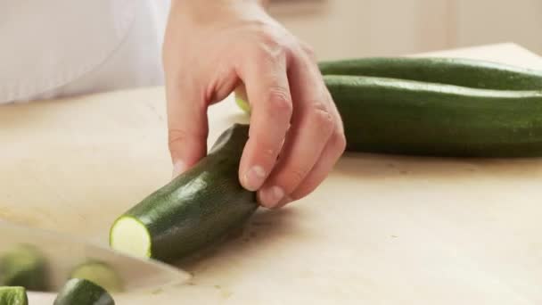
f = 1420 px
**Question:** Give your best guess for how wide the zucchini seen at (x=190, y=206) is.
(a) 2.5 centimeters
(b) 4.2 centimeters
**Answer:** (b)

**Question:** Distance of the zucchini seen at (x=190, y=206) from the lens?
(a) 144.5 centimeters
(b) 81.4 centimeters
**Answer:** (b)

